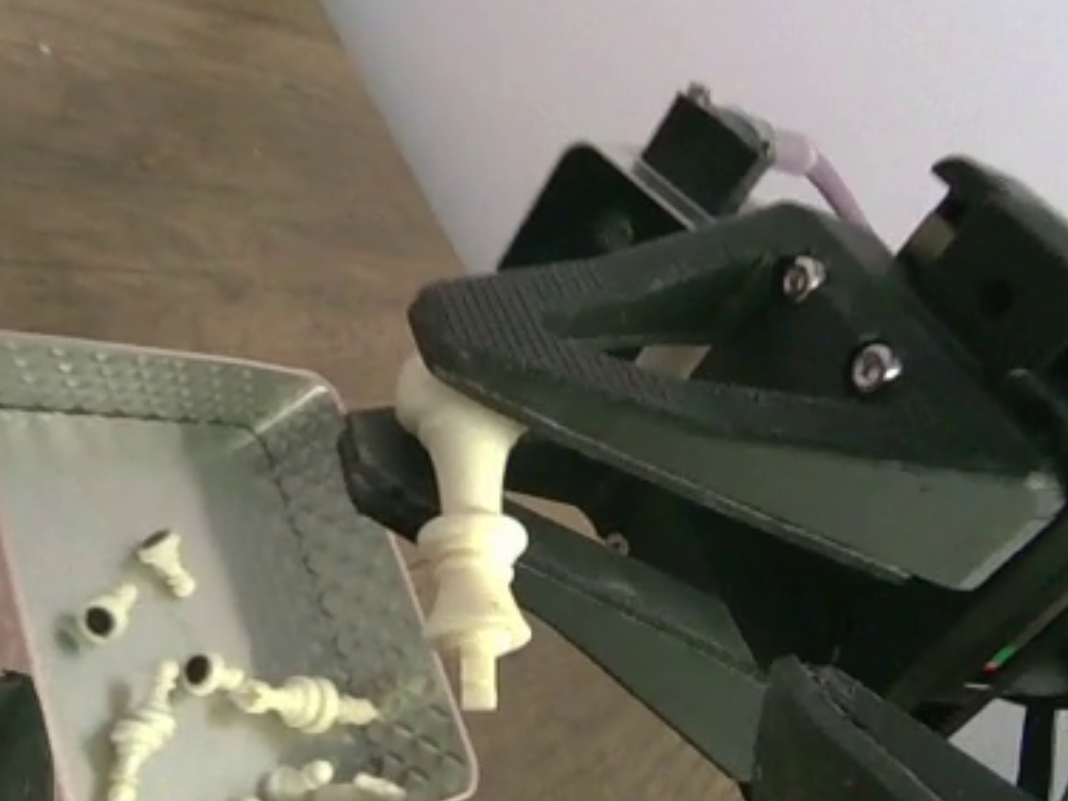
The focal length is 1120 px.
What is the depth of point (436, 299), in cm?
14.2
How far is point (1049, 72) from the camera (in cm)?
61.7
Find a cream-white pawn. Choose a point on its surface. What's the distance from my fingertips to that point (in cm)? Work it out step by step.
Where the fingertips would meet: at (404, 739), depth ≈ 9.5 cm
Cream-white pawn: at (472, 543), depth ≈ 13.5 cm
Ahead = object depth − fingertip depth = 13.5 − 9.5 = 4.0 cm
Right of the fingertips ≈ 0.8 cm
Down from the fingertips ≈ -0.9 cm
Straight-line distance = √(ahead² + right² + down²) = √(4.0² + 0.8² + (-0.9)²) = 4.2 cm
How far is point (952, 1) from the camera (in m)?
0.642
